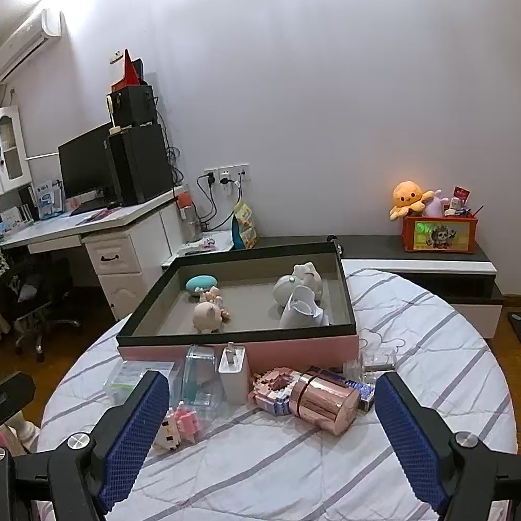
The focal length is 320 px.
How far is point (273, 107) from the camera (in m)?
1.291
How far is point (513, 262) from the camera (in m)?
1.297
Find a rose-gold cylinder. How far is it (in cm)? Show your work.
Location: (326, 404)
Endpoints: (315, 425), (331, 381)
Apparent span = sqrt((331 - 315)**2 + (425 - 381)**2) = 47 px
Actual span ~ 4.0 cm
Depth = focal length * actual span / apparent span = 320 * 4.0 / 47 = 27.2 cm
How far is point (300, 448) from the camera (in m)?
0.254
